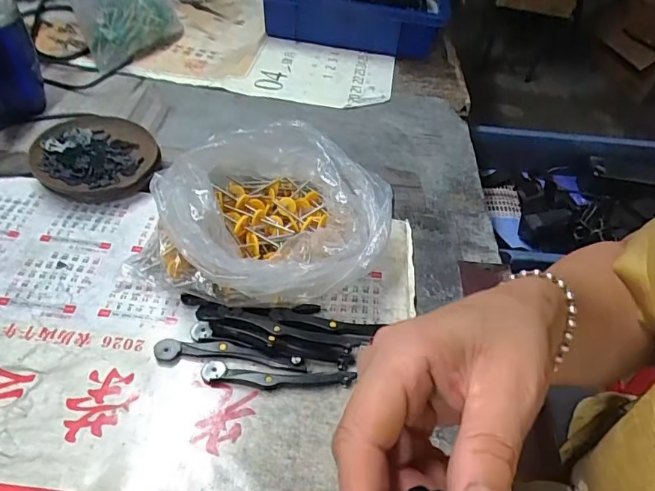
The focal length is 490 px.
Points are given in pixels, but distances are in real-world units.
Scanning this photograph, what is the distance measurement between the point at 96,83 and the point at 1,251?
0.284 meters

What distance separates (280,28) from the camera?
72.6cm

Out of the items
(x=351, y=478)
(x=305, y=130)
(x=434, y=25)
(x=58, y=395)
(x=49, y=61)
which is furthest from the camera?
(x=434, y=25)

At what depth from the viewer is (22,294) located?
394mm

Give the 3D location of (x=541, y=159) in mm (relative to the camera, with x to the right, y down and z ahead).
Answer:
(351, -141, 805)

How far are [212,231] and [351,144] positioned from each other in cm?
25.6

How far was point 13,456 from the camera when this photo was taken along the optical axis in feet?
1.023

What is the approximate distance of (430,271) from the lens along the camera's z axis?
1.456 ft

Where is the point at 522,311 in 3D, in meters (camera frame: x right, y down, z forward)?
(0.086, 0.029, 0.215)

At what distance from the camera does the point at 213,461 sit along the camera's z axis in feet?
1.049

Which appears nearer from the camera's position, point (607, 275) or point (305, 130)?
point (607, 275)

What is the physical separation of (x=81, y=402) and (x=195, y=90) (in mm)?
426

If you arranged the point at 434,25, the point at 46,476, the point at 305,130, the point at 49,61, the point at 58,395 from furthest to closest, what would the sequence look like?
1. the point at 434,25
2. the point at 49,61
3. the point at 305,130
4. the point at 58,395
5. the point at 46,476

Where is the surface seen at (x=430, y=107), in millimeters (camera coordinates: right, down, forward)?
(137, -183, 649)

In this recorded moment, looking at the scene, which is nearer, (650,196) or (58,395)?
(58,395)

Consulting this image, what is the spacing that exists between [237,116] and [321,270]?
308mm

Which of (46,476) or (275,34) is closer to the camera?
(46,476)

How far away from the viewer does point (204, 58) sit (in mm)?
681

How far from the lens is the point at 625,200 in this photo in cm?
74.3

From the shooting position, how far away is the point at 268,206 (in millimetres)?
456

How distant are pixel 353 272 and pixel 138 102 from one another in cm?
38.9

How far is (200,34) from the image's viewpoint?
731mm
